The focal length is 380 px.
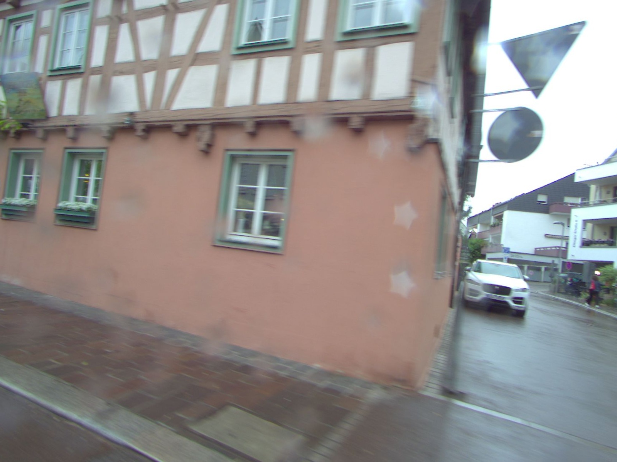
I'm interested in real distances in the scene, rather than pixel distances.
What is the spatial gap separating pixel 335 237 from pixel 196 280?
2.14 m

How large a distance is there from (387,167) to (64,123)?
221 inches

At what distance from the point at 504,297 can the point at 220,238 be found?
9997 millimetres

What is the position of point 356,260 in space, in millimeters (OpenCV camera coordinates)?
(576, 337, 4532)

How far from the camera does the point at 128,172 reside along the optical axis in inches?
239

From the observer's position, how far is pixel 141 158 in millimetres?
5984

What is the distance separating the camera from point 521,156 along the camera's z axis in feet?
13.3

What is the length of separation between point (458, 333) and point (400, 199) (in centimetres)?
459

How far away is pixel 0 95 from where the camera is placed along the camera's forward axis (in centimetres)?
736

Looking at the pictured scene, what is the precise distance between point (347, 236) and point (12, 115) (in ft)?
21.8

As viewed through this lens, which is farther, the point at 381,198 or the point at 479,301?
the point at 479,301

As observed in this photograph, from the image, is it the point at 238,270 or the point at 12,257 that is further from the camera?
the point at 12,257

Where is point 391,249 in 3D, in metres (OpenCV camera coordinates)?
(0.96, 0.21, 4.38)

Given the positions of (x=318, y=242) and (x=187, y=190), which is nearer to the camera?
(x=318, y=242)

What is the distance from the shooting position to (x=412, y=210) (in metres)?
4.33

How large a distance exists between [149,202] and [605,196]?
33348mm

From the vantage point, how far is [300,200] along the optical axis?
4.86 m

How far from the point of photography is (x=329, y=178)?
4.72 m

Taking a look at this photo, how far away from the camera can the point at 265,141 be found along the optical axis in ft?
16.8

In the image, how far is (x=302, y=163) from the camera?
4.91 metres

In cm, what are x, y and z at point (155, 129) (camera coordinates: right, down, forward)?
(-235, -150, 587)

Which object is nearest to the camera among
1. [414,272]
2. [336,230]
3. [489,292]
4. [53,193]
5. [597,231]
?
[414,272]

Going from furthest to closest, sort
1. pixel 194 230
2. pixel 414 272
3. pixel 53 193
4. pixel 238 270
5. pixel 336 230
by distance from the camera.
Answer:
pixel 53 193 → pixel 194 230 → pixel 238 270 → pixel 336 230 → pixel 414 272
